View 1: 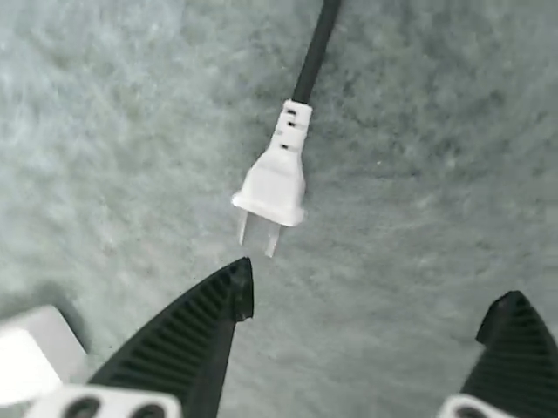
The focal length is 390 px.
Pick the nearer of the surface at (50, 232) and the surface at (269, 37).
surface at (269, 37)

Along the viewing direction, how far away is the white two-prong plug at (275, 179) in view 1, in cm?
13.8

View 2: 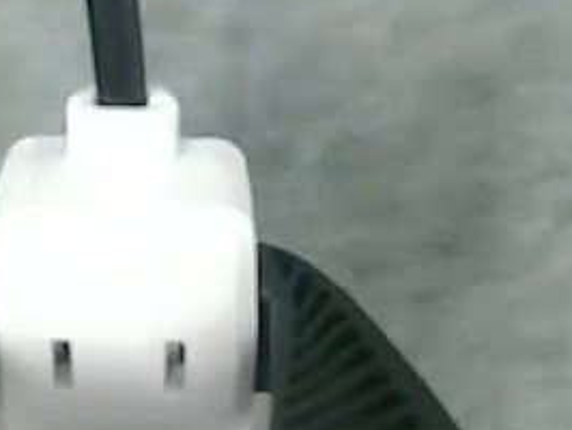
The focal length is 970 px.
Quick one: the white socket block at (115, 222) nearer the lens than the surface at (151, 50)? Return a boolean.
true

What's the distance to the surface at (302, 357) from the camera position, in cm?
11.0

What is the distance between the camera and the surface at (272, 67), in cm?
21.5

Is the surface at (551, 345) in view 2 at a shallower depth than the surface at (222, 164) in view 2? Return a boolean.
false

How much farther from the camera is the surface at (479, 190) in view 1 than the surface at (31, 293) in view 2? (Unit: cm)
2.5

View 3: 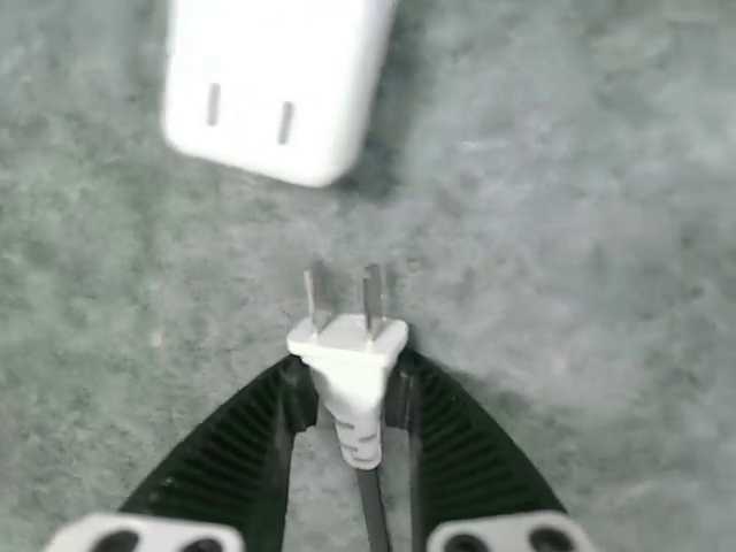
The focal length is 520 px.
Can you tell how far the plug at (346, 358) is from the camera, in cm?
11.8

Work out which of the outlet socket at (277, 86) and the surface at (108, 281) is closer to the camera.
outlet socket at (277, 86)

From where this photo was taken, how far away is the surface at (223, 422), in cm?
9.9

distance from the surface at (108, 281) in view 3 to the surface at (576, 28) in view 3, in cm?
12.7

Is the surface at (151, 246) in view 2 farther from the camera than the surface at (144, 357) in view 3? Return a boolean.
false

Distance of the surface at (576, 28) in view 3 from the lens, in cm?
10.1

